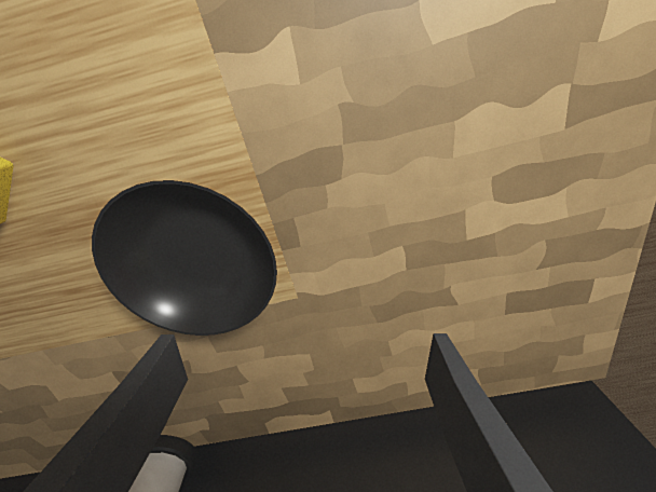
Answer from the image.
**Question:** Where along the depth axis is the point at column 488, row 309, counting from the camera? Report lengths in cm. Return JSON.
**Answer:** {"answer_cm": 36.7}

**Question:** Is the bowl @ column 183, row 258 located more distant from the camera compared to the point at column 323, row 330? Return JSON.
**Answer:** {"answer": false}

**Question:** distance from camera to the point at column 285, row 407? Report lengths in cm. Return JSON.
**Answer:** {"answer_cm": 44.1}

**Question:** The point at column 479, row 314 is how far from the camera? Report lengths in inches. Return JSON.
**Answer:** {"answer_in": 14.6}

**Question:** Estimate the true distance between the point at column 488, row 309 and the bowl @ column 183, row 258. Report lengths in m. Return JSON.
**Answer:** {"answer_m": 0.354}

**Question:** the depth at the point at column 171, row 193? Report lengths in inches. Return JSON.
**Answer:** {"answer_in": 10.6}

